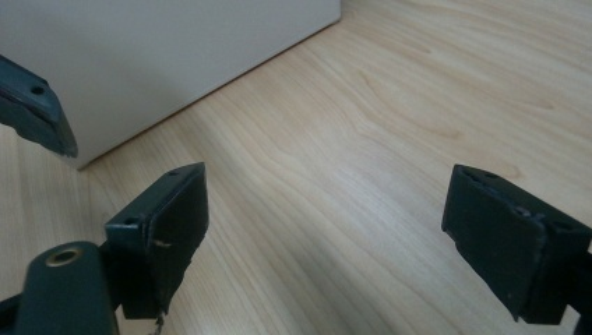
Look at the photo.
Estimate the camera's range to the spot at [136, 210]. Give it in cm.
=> Around 6.8 cm.
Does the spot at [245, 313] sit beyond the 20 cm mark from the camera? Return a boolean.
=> False
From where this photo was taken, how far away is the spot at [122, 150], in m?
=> Around 0.248 m.
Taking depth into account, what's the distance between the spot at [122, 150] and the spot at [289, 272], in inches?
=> Around 6.9 in.
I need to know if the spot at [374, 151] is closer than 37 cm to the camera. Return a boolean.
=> True
